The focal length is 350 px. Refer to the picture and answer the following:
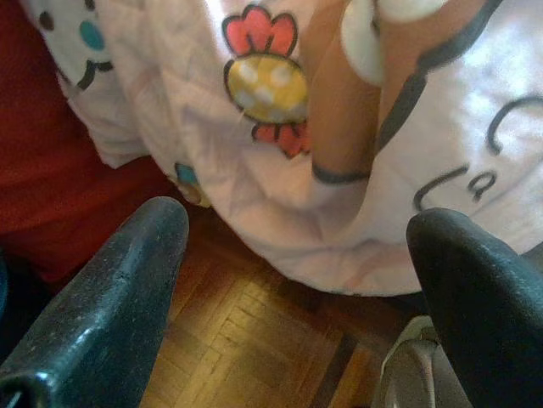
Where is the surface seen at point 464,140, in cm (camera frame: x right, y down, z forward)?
(10.5, -3.5, 17.9)

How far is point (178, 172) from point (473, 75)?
302 millimetres

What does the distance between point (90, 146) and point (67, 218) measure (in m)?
0.114

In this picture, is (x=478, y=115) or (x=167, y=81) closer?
(x=478, y=115)

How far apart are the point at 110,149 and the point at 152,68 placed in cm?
18.5

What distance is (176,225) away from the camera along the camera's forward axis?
0.092 meters

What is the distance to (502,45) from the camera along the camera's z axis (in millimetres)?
166

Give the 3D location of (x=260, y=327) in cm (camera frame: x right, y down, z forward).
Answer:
(-1.1, 19.8, 56.1)

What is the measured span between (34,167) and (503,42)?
0.504 m

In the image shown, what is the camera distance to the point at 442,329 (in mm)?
83

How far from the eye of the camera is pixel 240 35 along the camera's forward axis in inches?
9.69

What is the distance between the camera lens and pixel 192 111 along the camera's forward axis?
30.1 centimetres

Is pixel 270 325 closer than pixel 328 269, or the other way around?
pixel 328 269

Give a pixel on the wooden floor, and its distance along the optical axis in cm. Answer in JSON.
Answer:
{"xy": [255, 358], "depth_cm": 54.1}

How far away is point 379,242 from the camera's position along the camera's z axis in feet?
0.825

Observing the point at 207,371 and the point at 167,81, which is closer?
the point at 167,81

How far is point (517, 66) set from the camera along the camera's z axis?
0.170 metres

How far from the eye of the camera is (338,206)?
0.251 metres
